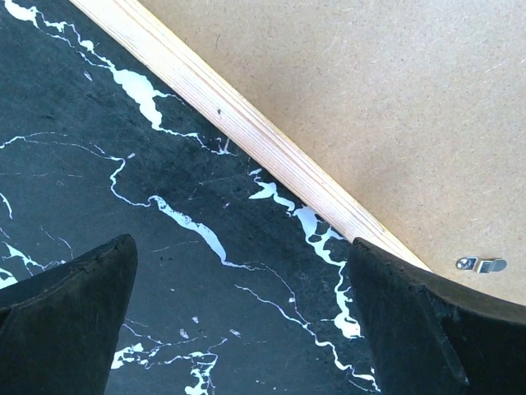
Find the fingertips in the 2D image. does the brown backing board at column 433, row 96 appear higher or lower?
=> higher
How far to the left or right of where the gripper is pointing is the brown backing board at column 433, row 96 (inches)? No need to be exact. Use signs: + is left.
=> -3
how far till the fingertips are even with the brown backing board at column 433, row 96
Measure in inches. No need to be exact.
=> 2
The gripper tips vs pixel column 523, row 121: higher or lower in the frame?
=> lower
